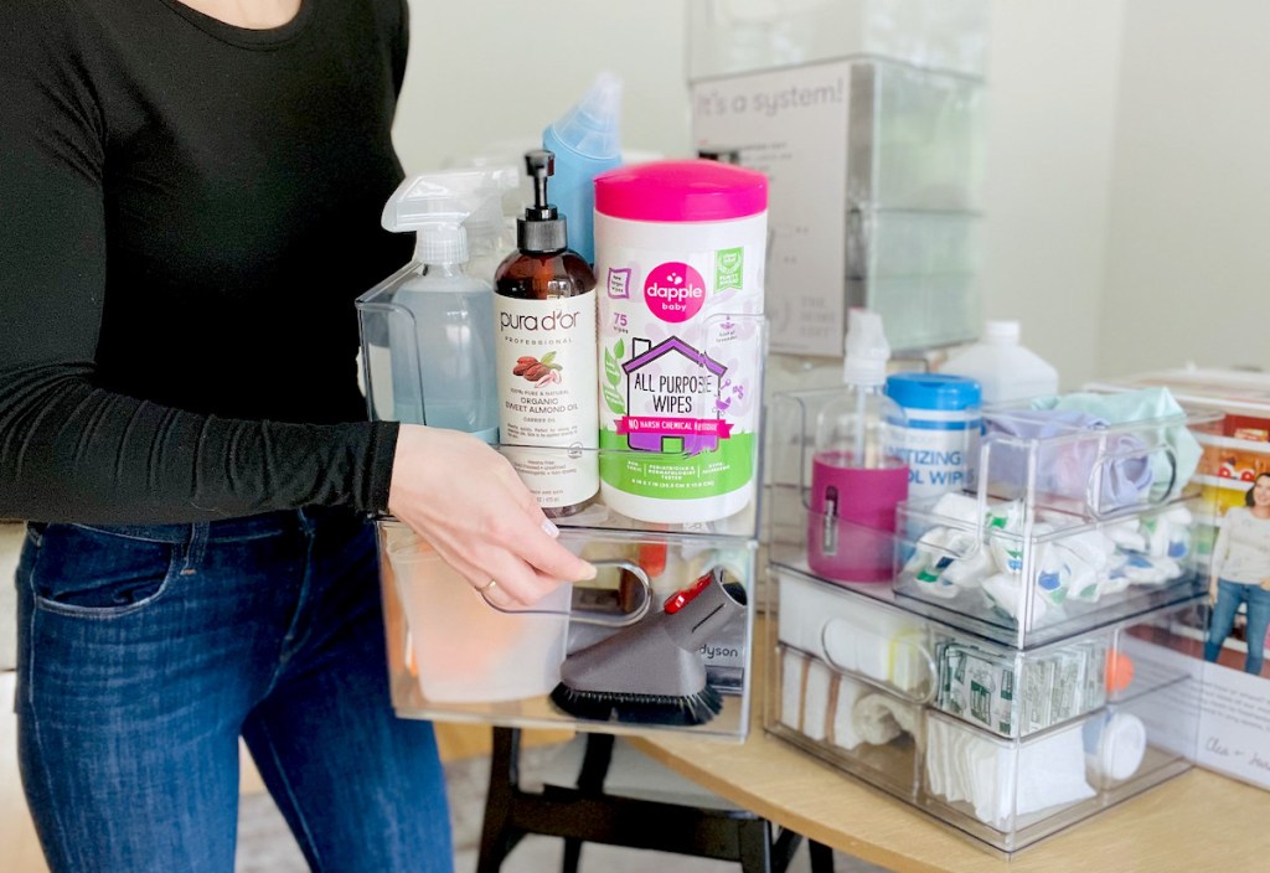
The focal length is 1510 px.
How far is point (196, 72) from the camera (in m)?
0.919
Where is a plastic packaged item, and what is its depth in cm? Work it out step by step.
Position in the image: (680, 336)
Endpoints: (677, 522), (682, 161)
Size in pixels = √((682 - 677)² + (522 - 161)²) = 361 px
Physical size ≈ 21.3 cm
Depth = focal length · physical size / size in pixels = 1510 · 21.3 / 361 = 89.1 cm
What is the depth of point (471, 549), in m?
0.858
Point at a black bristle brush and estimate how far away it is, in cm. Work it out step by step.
Position in the image: (652, 662)
Endpoints: (574, 716), (744, 599)
Size in pixels = √((744 - 574)² + (716 - 599)²) = 206 px
Physical size ≈ 12.9 cm
Depth = focal length · physical size / size in pixels = 1510 · 12.9 / 206 = 94.6 cm
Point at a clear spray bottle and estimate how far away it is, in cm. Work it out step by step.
Position in the image: (856, 466)
Endpoints: (848, 580), (866, 311)
Size in pixels = √((866 - 848)² + (580 - 311)²) = 270 px
Physical size ≈ 18.9 cm
Depth = focal length · physical size / size in pixels = 1510 · 18.9 / 270 = 105.7 cm
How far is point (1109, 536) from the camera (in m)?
0.995
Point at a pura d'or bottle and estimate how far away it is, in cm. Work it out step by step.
Position in the image: (547, 356)
Endpoints: (535, 153), (558, 515)
Size in pixels = √((558 - 535)² + (515 - 153)²) = 363 px
Physical size ≈ 21.5 cm
Depth = focal length · physical size / size in pixels = 1510 · 21.5 / 363 = 89.4 cm
